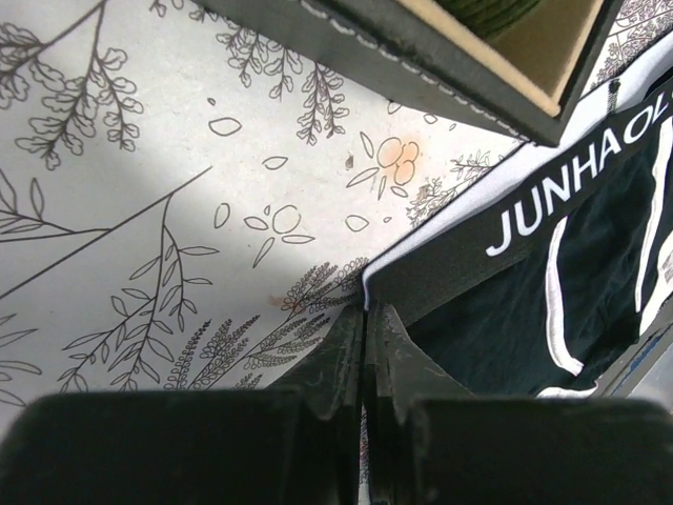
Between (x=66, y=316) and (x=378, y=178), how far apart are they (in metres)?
0.084

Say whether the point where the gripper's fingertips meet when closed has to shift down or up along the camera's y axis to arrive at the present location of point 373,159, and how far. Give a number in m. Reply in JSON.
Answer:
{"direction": "up", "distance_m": 0.047}

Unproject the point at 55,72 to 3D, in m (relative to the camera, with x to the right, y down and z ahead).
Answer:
(-0.048, -0.031, 0.081)

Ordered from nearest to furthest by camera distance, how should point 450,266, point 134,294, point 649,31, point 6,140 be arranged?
point 6,140 < point 134,294 < point 450,266 < point 649,31

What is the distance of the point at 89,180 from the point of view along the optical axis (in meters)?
0.091

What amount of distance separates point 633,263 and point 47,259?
305 mm

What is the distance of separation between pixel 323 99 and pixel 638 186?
0.706 ft

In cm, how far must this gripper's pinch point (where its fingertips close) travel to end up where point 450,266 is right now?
3.8

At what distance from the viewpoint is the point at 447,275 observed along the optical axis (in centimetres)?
16.6

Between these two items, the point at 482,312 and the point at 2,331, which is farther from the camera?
the point at 482,312

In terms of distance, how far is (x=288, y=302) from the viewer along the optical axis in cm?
13.3

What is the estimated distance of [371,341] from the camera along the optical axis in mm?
106

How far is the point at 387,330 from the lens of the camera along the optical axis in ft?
0.364

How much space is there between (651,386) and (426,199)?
587 millimetres

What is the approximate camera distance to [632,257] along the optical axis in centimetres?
27.0

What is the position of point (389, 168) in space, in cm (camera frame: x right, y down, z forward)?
(1.6, -2.5, 13.4)

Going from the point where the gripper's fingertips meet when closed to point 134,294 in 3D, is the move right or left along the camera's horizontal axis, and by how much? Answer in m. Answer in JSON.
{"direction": "left", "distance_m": 0.057}

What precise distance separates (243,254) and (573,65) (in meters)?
0.086

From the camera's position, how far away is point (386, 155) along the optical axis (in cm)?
13.1

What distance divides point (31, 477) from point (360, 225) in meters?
0.111

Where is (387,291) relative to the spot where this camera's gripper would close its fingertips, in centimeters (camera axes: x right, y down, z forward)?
(0.6, -0.7, 0.4)

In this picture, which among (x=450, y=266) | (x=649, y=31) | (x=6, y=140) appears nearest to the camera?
(x=6, y=140)

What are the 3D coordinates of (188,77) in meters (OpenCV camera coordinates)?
(-0.029, -0.035, 0.093)

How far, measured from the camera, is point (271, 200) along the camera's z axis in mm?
115

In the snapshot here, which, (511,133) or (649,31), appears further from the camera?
(649,31)

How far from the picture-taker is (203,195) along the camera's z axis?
0.344 feet

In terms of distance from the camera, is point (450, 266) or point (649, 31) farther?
point (649, 31)
